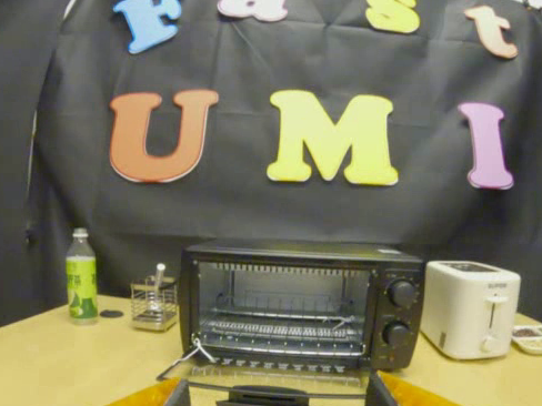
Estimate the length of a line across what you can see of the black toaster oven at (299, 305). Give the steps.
Physical span ~ 32.8 cm
Opposite edges: (178, 299), (421, 311)
Apparent span = sqrt((421 - 178)**2 + (311 - 299)**2) = 243 px
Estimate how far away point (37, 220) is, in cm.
89.2
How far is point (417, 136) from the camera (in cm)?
90.7
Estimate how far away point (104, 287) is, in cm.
89.7
